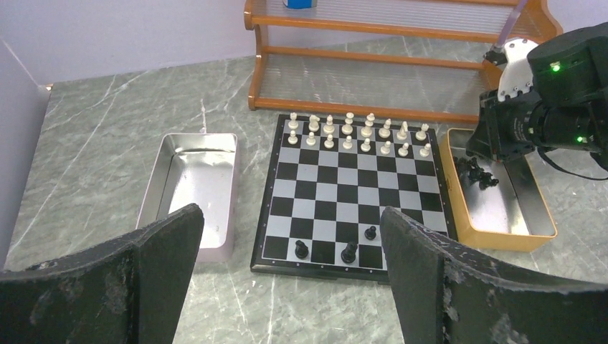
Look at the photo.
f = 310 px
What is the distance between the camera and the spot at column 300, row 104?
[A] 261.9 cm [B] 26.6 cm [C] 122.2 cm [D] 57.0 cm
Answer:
[D]
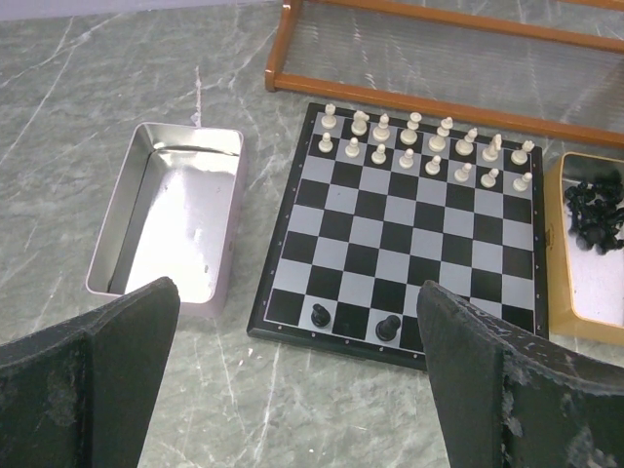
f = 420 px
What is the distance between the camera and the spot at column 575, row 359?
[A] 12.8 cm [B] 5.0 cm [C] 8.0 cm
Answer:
[C]
